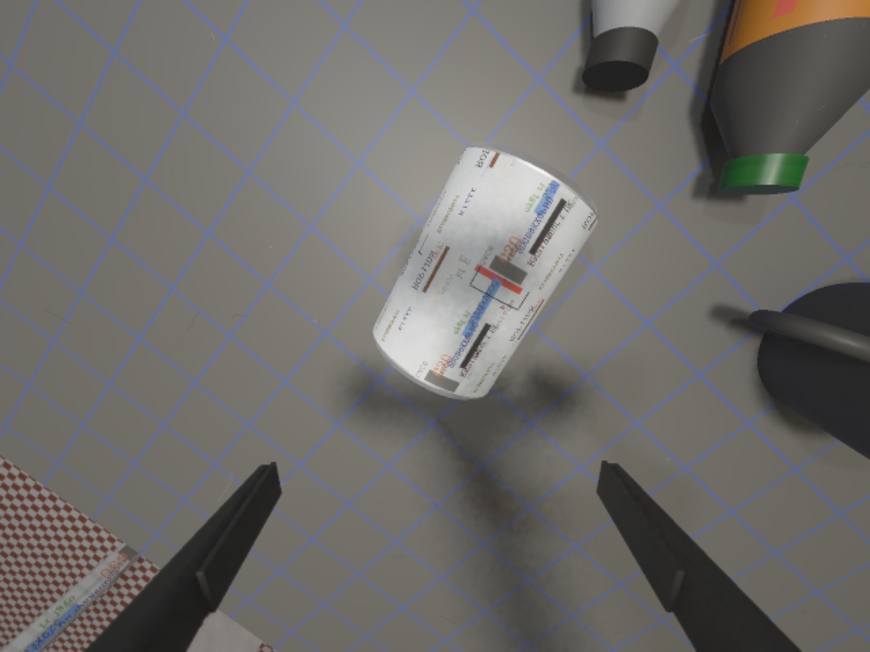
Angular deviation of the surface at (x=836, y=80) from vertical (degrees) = 62
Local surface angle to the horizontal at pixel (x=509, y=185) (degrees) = 17
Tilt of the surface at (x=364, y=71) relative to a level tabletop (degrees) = 0
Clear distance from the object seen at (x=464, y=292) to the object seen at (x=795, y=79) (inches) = 3
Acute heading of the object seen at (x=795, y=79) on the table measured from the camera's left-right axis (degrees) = 85
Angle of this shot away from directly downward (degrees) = 15
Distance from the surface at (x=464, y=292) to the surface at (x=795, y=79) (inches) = 6
